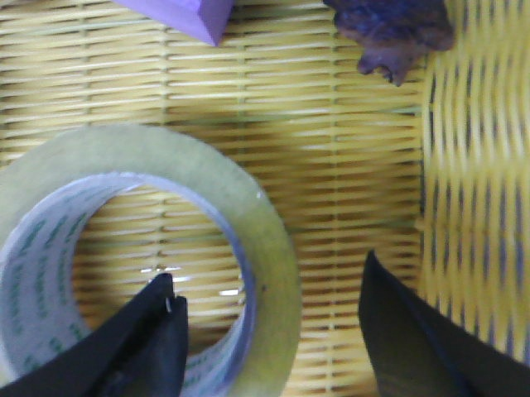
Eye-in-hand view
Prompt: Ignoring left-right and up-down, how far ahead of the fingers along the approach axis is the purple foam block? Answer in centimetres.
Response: Around 3.5 cm to go.

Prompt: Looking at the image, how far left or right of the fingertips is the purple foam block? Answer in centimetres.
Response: Something like 2.2 cm to the left.

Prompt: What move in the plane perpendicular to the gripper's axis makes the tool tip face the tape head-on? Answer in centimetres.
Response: You'd go 6.6 cm to the left and 2.7 cm up.

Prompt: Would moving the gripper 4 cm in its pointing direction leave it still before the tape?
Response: Nope.

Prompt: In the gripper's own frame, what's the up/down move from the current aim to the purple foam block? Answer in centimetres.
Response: Around 7.5 cm up, I think.

